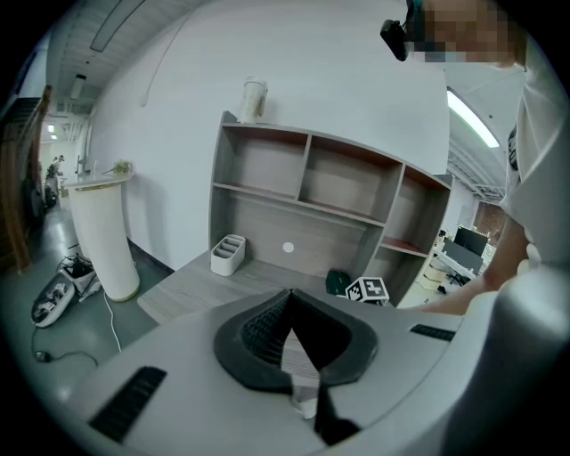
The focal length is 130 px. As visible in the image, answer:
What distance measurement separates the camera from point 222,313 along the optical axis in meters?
0.065

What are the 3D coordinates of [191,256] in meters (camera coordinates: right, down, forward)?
(-0.606, 0.202, 0.752)

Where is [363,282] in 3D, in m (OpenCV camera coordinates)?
(0.197, 0.145, 0.298)

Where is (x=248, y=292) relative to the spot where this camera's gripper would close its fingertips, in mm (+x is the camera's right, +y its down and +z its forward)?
(-144, 194, 345)

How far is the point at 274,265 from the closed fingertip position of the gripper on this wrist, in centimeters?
55.6

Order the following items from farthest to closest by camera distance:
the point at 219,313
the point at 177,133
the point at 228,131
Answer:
the point at 177,133 > the point at 228,131 > the point at 219,313

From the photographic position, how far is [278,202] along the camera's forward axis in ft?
1.837

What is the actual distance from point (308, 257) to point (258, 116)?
61.7 cm

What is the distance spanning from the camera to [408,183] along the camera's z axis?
442mm

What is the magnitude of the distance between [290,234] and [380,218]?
1.198ft

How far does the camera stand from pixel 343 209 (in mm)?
478

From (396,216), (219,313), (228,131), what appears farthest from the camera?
(396,216)

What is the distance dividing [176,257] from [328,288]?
3.266 feet

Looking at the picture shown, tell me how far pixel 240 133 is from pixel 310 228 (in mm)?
481

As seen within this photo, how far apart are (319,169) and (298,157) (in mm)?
95

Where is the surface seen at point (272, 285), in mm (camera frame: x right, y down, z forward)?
(-53, 244, 519)

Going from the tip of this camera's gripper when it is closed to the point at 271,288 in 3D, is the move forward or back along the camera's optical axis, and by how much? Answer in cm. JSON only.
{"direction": "forward", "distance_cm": 39.2}

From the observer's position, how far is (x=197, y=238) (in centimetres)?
69.8

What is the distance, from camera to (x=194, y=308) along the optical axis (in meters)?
0.329

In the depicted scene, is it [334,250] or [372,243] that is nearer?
[372,243]

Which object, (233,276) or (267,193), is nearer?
(267,193)

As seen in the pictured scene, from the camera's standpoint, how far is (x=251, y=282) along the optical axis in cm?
50.6

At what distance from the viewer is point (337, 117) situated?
427 millimetres

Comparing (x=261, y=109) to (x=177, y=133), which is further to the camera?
(x=177, y=133)

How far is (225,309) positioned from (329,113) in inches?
25.55

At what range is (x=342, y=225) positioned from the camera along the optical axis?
1.771 feet

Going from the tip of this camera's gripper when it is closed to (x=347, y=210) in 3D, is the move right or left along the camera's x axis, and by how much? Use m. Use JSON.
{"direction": "right", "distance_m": 0.225}
